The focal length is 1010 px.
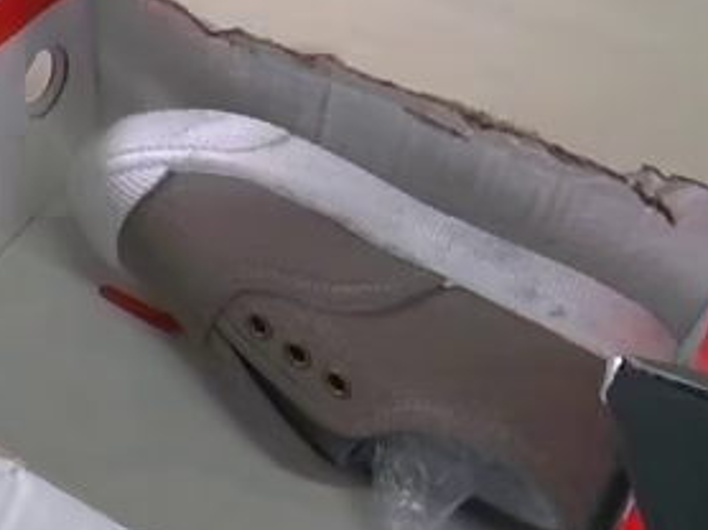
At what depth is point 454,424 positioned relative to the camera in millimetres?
241

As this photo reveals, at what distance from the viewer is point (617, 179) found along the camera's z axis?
0.25 metres

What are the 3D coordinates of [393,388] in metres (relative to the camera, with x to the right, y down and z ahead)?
(0.009, 0.030, 0.245)

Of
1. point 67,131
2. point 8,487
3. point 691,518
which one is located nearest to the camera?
point 691,518

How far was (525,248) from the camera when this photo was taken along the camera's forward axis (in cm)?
26.2

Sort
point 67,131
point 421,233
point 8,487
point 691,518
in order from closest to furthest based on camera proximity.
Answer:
1. point 691,518
2. point 8,487
3. point 421,233
4. point 67,131

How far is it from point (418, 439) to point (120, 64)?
0.14m

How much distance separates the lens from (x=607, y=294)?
0.25 metres

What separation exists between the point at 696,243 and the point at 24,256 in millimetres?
191

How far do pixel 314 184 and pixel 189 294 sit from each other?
4.5 centimetres

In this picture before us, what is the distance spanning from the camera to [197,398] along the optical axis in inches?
11.21

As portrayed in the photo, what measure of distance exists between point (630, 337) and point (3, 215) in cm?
18.3

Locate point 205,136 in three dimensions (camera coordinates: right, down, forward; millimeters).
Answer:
(-38, -33, 256)

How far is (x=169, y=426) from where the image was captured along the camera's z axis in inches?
10.92

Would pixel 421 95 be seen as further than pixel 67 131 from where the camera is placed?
No

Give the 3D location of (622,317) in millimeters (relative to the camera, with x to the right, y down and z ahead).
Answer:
(61, 13, 244)

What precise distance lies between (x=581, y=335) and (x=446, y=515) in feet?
0.20

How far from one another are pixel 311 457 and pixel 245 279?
0.06 metres

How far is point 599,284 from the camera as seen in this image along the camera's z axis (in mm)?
249

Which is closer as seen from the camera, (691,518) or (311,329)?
(691,518)

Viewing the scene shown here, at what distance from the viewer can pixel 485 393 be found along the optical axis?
240 millimetres

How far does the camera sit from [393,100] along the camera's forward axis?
262mm
